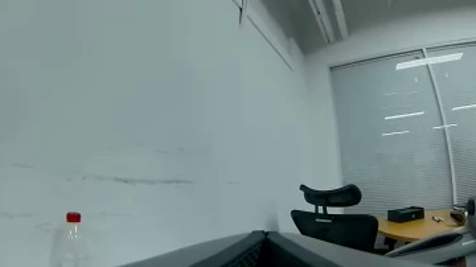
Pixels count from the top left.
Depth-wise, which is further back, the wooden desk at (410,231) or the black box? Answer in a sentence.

Between the wooden desk at (410,231) and the black box, the greater distance from the camera belongs to the black box.

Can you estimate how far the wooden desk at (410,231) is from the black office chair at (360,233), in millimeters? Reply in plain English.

Straight-line distance, the black office chair at (360,233) to the wooden desk at (410,231): 319 mm.

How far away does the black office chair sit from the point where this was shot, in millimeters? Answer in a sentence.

The black office chair has a depth from the camera of 892 mm.

